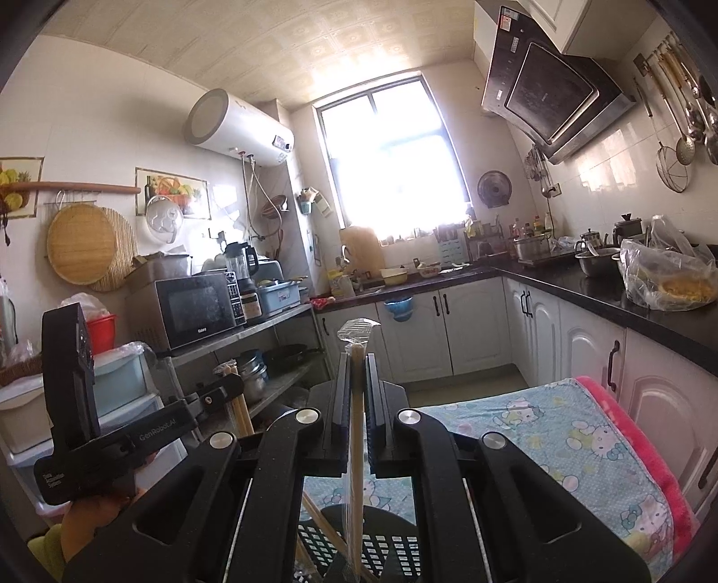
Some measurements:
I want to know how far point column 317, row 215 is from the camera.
233.9cm.
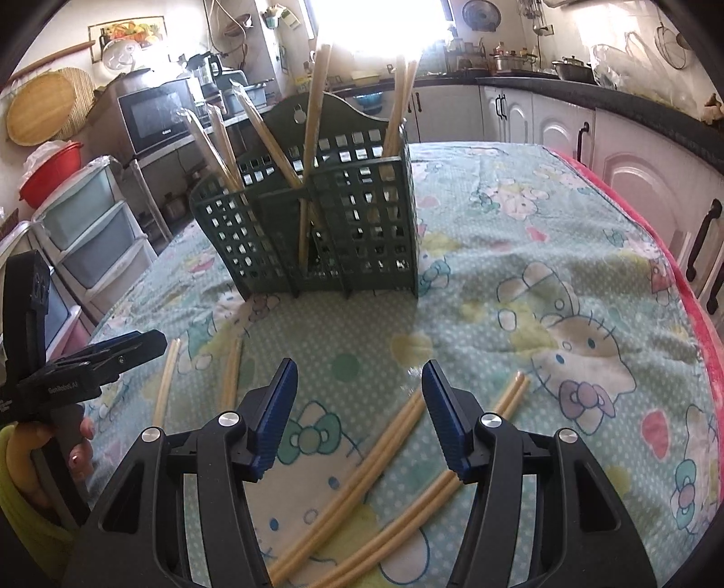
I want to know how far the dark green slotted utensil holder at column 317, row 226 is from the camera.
19.2cm.
